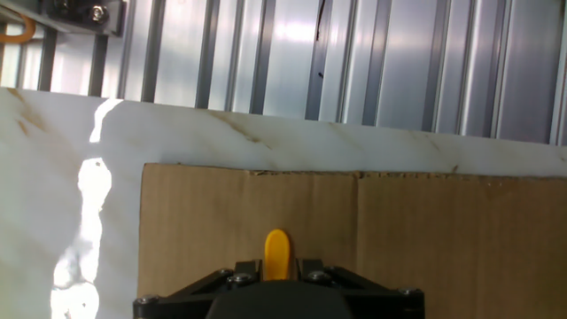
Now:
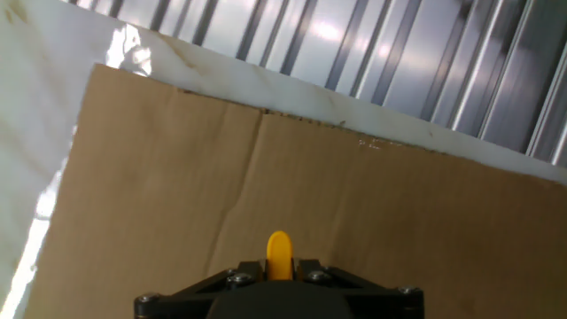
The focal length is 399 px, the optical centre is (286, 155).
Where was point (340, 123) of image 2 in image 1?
[453, 169]
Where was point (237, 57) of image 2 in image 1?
[307, 117]
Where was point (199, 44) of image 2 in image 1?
[260, 112]
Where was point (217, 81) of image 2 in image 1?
[291, 150]
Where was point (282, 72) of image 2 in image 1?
[365, 121]
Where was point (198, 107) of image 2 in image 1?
[279, 188]
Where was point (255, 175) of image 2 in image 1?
[366, 254]
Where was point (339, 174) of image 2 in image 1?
[468, 231]
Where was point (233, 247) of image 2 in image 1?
out of view
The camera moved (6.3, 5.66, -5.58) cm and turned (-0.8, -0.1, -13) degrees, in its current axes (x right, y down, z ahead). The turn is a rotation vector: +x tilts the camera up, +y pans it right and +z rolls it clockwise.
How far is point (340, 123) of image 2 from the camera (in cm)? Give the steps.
In image 1: (453, 169)
Lens distortion: small
With the camera's turn undone = (453, 169) rotated by (0.8, 0.1, 13) degrees = (447, 201)
Disparity in x = 447 − 340 = 107 px
Pixels from centre = 447 − 286 = 161 px
Depth = (focal length × move right − pixels from centre × move ahead) / disparity = (399 × 6.3 − 161 × (-5.58)) / 107 = (2513.7 − (-898.38)) / 107 = 3412.08 / 107 = 31.9 cm
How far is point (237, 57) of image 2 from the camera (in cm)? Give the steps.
In image 1: (307, 117)
Lens distortion: small
With the camera's turn undone = (307, 117) rotated by (0.8, 0.1, 13) degrees = (316, 117)
Disparity in x = 316 − 237 = 79 px
Pixels from centre = 316 − 286 = 30 px
Depth = (focal length × move right − pixels from centre × move ahead) / disparity = (399 × 6.3 − 30 × (-5.58)) / 79 = (2513.7 − (-167.4)) / 79 = 2681.1 / 79 = 33.9 cm
